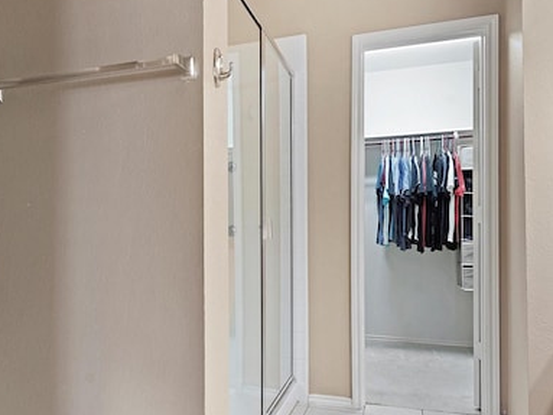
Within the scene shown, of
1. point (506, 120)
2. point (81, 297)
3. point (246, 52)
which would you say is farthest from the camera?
point (506, 120)

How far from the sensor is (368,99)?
14.8ft

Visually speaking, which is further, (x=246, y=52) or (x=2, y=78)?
(x=246, y=52)

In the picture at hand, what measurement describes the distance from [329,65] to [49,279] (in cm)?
207

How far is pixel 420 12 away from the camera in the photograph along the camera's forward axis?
2.66m

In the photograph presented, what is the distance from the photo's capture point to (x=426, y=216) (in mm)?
4084

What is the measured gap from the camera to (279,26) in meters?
2.84

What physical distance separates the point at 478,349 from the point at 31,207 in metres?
2.37

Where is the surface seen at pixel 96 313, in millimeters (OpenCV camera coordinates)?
(-465, 272, 1151)

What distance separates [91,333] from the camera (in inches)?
45.4

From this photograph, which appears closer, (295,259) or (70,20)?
(70,20)

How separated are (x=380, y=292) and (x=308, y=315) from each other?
1926 mm

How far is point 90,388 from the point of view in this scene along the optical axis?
3.77 feet

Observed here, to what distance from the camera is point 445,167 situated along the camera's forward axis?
409 cm

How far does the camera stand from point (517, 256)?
2280 millimetres

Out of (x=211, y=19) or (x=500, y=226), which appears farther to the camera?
(x=500, y=226)

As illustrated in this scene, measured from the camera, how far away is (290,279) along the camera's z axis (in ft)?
8.98

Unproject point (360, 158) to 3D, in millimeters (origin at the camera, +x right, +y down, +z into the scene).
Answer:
(448, -270, 2697)

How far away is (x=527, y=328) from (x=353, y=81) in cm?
149

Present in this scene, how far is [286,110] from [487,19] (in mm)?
1084

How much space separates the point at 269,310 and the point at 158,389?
1245mm

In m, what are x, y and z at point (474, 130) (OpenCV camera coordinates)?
(1.02, -0.40, 2.65)

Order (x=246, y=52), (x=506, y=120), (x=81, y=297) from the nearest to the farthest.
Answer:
(x=81, y=297) < (x=246, y=52) < (x=506, y=120)
